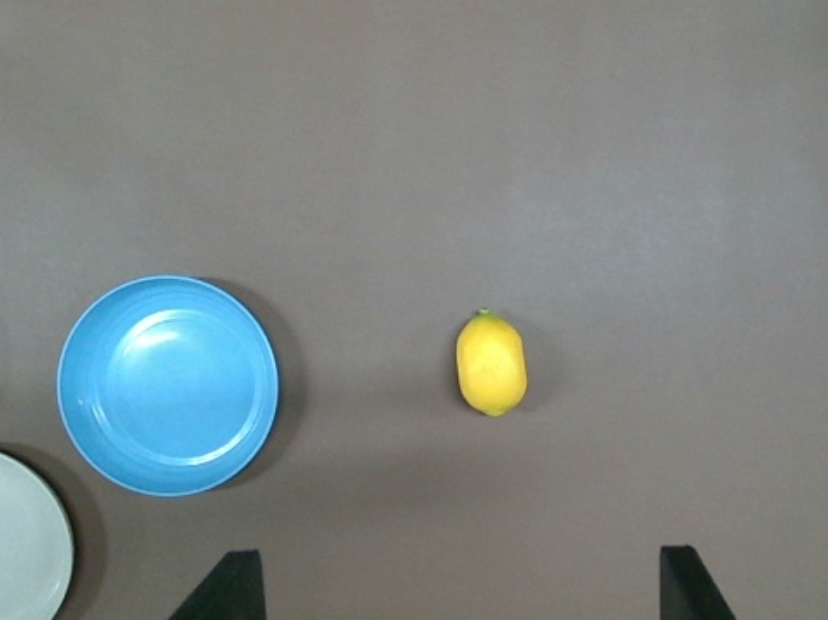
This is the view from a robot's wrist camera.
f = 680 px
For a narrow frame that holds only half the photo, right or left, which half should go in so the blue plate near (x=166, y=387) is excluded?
Right.
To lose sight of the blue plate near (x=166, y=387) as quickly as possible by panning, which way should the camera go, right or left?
Right.
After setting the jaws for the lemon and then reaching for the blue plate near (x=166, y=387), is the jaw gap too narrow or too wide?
Too narrow.
